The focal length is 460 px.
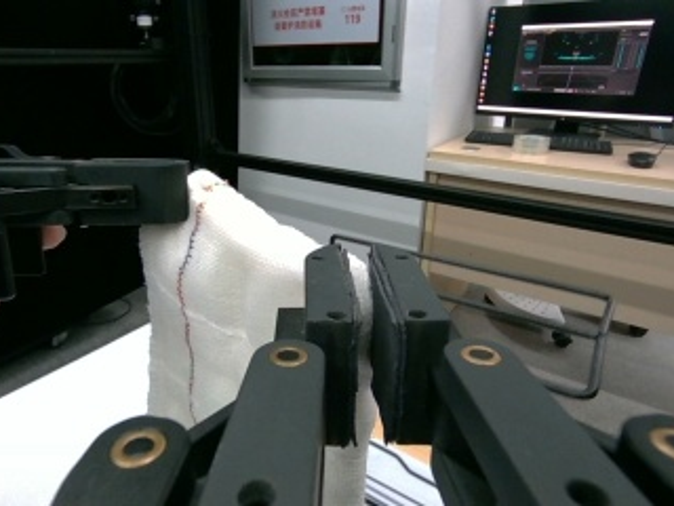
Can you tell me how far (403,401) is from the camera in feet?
0.27

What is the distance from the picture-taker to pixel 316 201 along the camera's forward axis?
5.740 ft

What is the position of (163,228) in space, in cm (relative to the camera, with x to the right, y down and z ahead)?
(-7.1, -1.0, 18.4)

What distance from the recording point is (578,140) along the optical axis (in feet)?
4.90

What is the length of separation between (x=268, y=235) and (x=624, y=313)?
143.8 centimetres

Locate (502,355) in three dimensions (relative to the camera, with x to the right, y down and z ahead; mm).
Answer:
(25, 16, 71)

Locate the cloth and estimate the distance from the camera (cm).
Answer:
[217,306], 17.0 cm

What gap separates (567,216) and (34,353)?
1815 mm

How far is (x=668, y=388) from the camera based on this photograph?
1.56 m

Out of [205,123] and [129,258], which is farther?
[129,258]

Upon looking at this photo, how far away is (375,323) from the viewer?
94 millimetres

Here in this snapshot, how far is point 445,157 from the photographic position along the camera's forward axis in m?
1.42

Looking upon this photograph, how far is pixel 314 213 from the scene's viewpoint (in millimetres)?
1778

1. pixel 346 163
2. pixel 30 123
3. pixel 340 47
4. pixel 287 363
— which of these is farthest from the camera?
pixel 346 163

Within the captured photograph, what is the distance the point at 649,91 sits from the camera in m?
1.44

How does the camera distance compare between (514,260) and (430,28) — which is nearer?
(430,28)

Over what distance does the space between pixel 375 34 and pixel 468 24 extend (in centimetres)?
32.9
